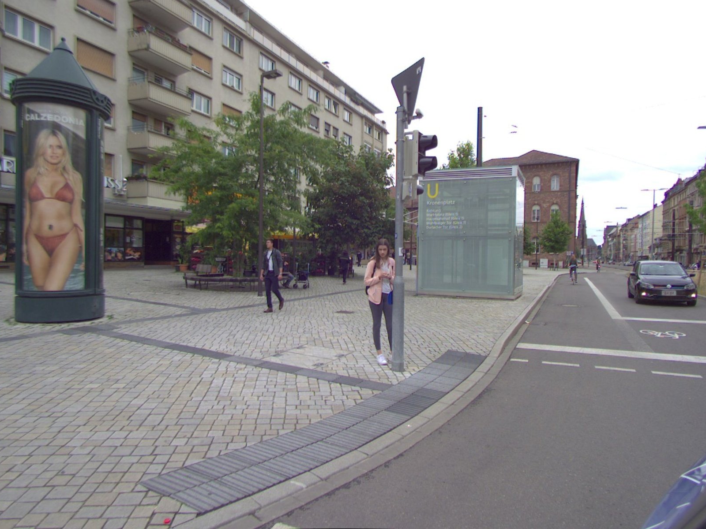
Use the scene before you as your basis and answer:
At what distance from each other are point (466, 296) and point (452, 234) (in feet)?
6.94

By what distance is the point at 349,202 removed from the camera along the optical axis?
24723 millimetres

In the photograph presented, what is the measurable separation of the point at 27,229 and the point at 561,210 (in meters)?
74.2

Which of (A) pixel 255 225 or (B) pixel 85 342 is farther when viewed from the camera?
(A) pixel 255 225

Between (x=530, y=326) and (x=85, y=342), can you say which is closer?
(x=85, y=342)

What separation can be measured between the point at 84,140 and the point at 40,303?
3.08 m

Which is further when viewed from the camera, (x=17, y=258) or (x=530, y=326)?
(x=530, y=326)

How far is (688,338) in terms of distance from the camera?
8.37 metres

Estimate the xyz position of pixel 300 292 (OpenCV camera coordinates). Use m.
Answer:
(-1.92, 0.97, 15.96)

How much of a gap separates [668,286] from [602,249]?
6630cm

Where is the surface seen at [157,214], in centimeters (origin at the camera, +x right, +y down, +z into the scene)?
(-1237, -304, 2744)

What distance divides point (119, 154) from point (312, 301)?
18187 mm

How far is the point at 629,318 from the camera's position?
36.2 ft

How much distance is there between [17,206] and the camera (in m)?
8.13

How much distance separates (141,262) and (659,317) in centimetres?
2561

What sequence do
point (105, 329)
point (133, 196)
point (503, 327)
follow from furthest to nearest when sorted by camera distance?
point (133, 196)
point (503, 327)
point (105, 329)

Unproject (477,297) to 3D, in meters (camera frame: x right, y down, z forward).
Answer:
(4.29, 1.09, 15.21)

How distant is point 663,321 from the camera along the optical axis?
10.7 meters

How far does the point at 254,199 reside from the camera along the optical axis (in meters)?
14.7

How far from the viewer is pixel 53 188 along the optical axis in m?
8.08

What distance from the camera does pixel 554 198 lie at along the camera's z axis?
7091 centimetres

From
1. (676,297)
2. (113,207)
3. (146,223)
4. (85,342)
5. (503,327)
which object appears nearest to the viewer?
(85,342)

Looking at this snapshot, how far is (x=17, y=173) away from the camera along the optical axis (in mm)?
8086
